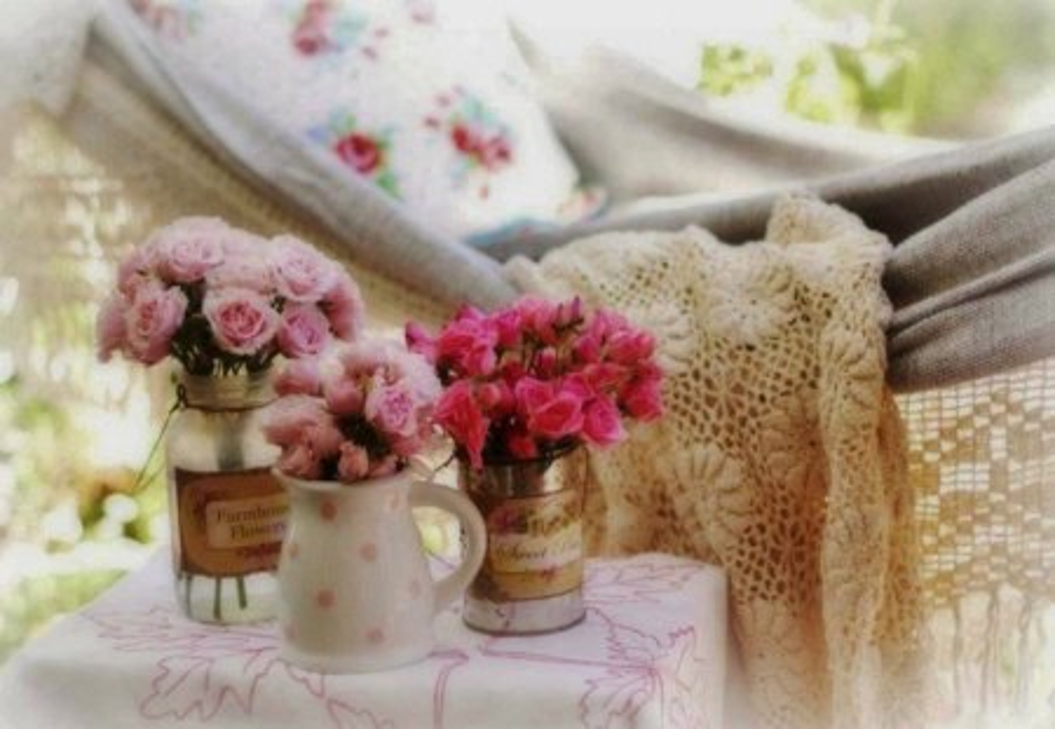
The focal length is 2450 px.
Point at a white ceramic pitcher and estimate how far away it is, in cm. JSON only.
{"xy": [366, 573], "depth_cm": 144.5}
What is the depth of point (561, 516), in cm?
150.4
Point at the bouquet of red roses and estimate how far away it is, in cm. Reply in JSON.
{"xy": [540, 378], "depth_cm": 148.5}
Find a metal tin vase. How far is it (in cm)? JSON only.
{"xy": [528, 544], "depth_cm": 149.6}
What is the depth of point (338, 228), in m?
1.926
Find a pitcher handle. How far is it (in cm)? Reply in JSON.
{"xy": [470, 530], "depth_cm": 148.4}
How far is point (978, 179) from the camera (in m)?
1.802
